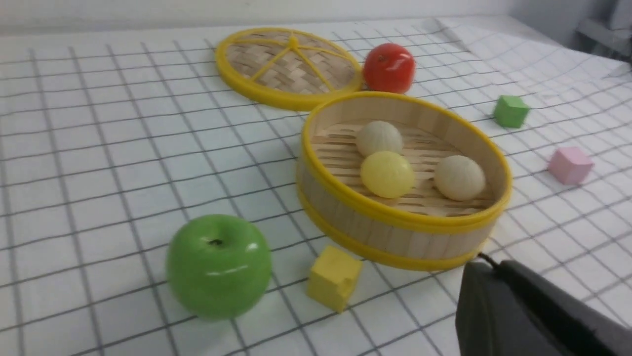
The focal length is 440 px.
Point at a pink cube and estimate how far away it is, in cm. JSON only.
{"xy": [571, 164], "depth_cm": 55.8}
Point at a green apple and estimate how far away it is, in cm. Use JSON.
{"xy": [218, 253], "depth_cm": 32.2}
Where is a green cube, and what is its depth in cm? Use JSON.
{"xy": [512, 109], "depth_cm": 64.2}
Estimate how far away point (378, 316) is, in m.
0.385
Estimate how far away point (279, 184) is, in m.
0.488
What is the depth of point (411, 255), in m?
0.414
